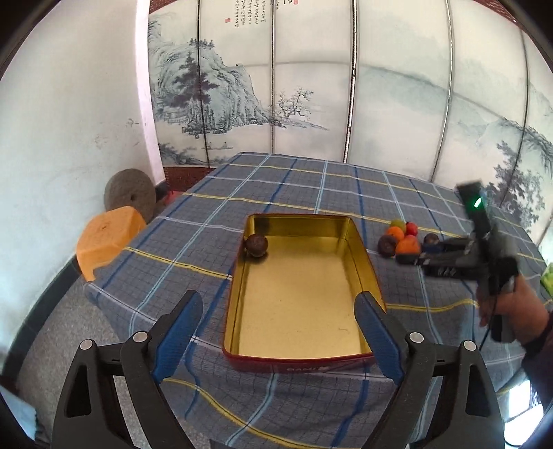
What is the depth value of the spot at pixel (142, 255)?
A: 13 in
B: 6 in
C: 3 in

A

the camera and the spot at pixel (390, 204) less than 10 in apart?
A: No
B: Yes

A

Estimate how far from the lens the spot at pixel (116, 234) is.
A: 46 in
B: 25 in
C: 7 in
D: 14 in

B

How far from the camera would you say the spot at pixel (378, 216) is?
A: 17 in
B: 38 in

A

What's the distance between the spot at pixel (116, 234) and the spot at pixel (197, 374)?
A: 27 in
B: 59 in

A

Depth check: which is nearer the camera, the spot at pixel (197, 374) or the spot at pixel (137, 206)?
A: the spot at pixel (197, 374)
B: the spot at pixel (137, 206)

A

